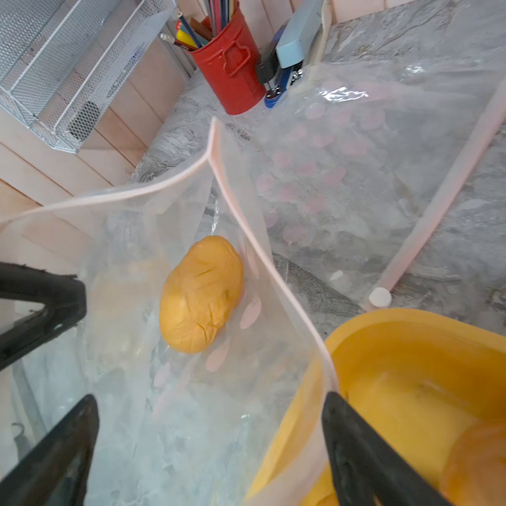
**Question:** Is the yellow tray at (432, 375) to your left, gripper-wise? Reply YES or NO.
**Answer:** NO

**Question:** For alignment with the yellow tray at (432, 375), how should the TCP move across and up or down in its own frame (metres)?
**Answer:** right by 0.145; down by 0.065

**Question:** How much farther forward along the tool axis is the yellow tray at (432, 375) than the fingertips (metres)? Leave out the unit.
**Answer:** 0.071

